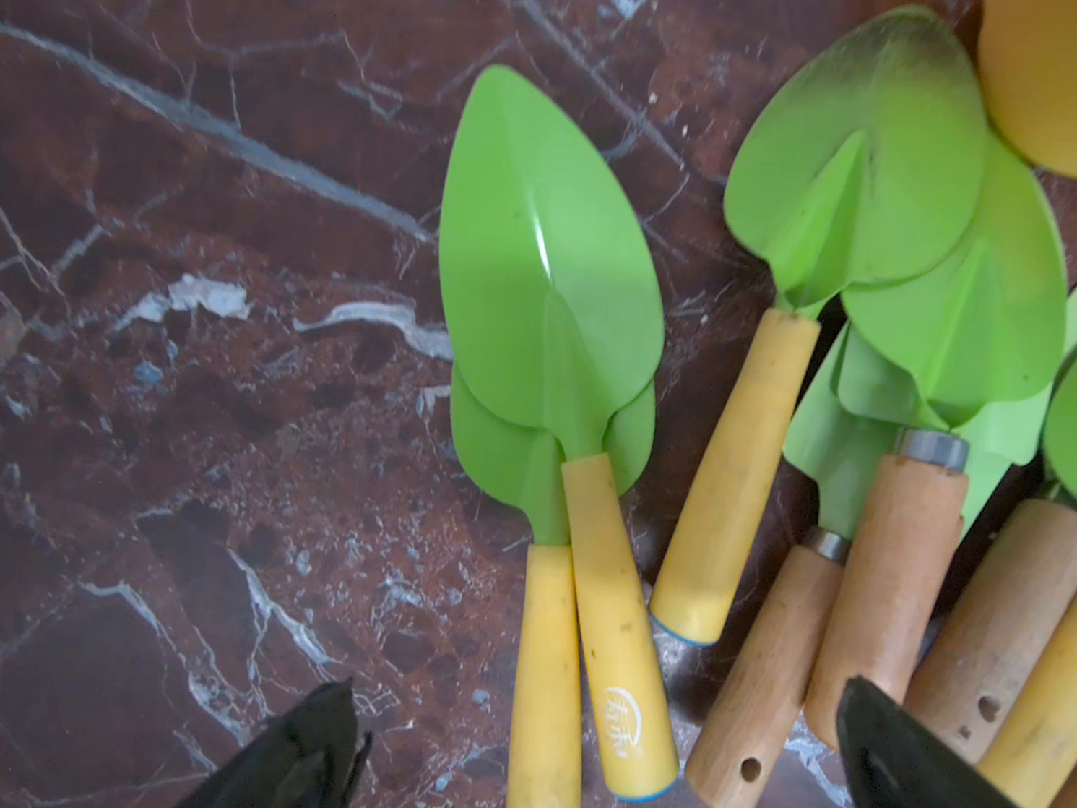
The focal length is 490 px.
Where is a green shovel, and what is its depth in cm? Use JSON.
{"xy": [550, 284], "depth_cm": 15.8}
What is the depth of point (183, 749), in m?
0.193
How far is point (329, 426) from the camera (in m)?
0.184
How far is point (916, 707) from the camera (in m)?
0.148
